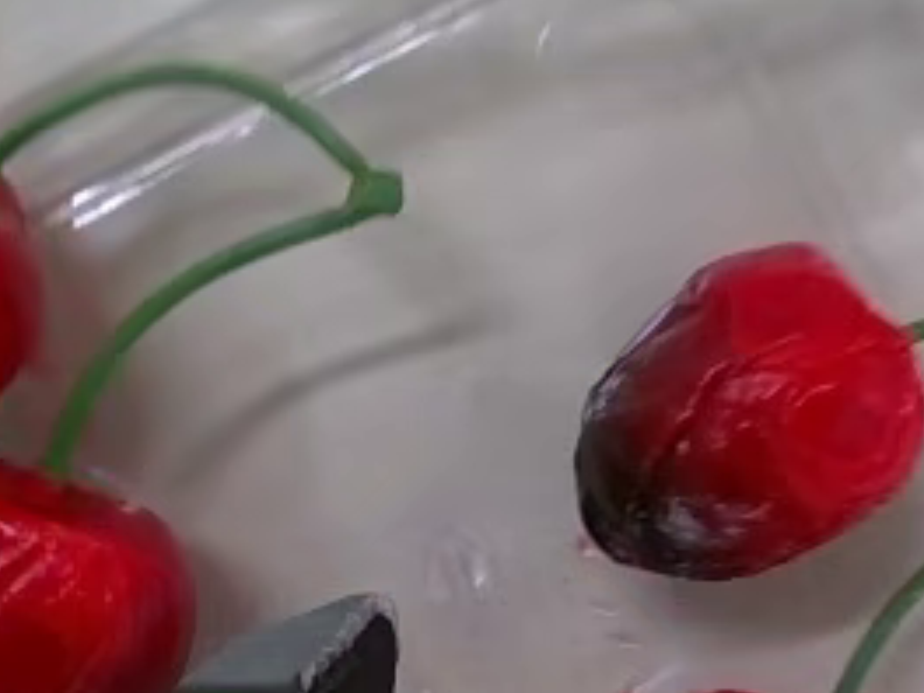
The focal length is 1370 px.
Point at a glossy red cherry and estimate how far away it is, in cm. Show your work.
Pixel: (761, 414)
Endpoints: (620, 557), (870, 307)
Size in the image = √((870 - 620)² + (557 - 307)²) = 354 px
Actual size ≈ 3.1 cm
Depth = focal length · actual size / size in the image = 1370 · 3.1 / 354 = 12.0 cm
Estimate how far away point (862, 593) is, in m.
0.135
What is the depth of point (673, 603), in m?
0.136
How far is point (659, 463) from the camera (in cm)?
11.6
